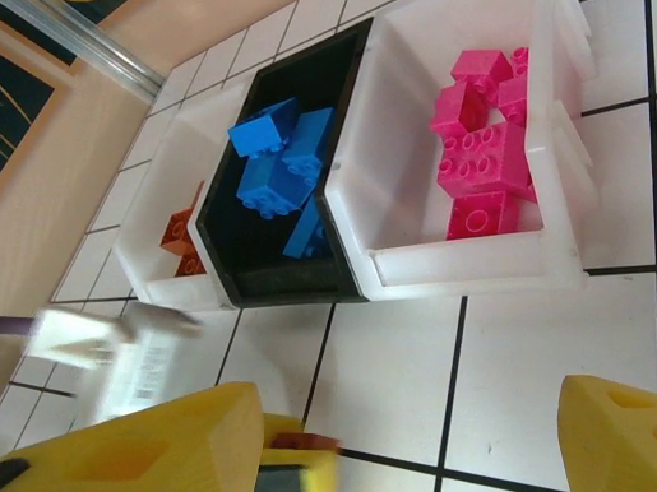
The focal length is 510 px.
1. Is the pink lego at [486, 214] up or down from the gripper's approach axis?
down
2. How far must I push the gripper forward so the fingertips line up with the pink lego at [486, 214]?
17.3 cm
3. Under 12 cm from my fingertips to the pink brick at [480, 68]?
no
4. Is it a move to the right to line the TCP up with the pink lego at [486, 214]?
yes
